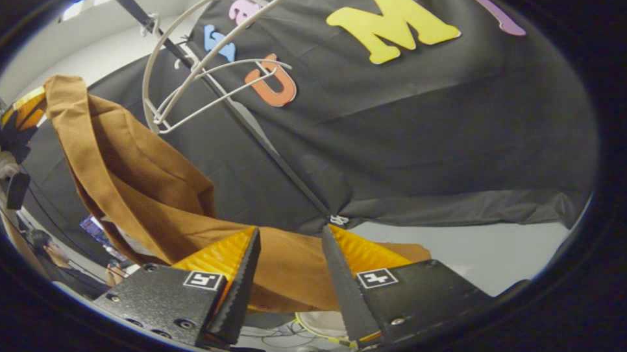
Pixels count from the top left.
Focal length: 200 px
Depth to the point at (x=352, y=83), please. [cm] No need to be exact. 63 centimetres
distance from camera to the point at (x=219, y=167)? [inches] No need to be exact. 41 inches
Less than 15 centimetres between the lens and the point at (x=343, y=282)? Yes
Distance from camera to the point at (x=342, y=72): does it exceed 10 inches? Yes
